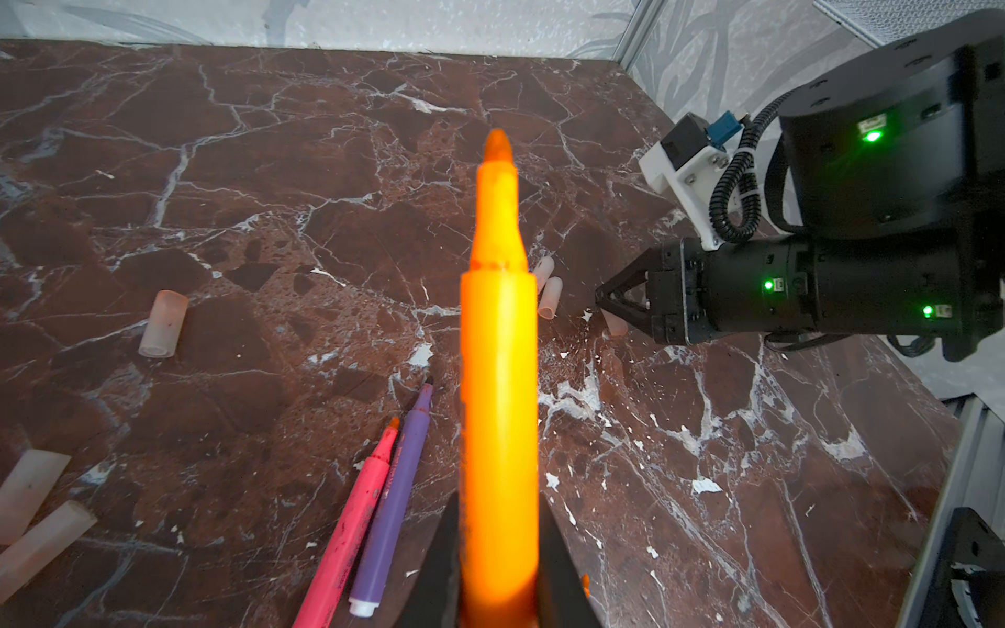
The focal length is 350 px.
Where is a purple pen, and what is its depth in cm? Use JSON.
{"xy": [397, 490], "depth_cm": 20.4}
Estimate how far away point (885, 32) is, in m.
0.377
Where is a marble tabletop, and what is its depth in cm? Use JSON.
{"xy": [272, 163], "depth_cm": 30.4}
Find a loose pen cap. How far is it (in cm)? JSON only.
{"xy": [163, 323], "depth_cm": 20.8}
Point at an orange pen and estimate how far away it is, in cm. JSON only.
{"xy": [499, 381], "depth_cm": 6.3}
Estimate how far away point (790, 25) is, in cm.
50.9
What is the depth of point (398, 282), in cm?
28.4
